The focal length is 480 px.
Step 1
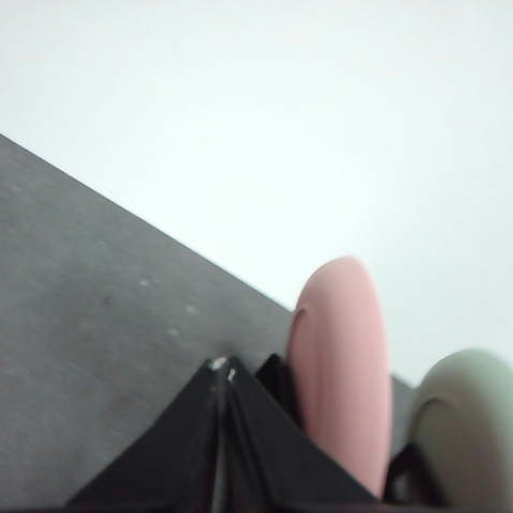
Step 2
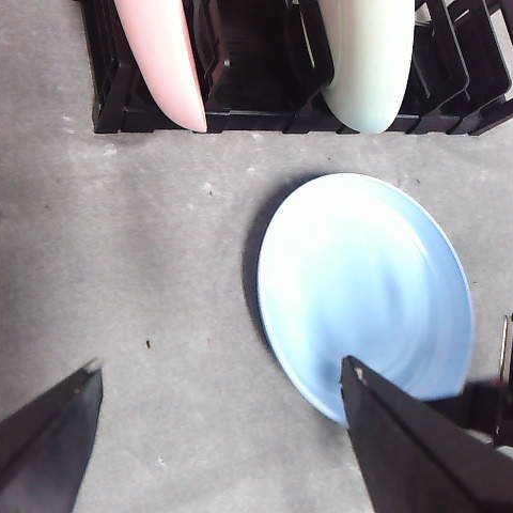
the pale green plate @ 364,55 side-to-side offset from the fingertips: right by 8.3 cm
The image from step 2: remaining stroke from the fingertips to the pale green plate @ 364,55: 20.7 cm
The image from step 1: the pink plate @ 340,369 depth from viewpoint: 28.6 cm
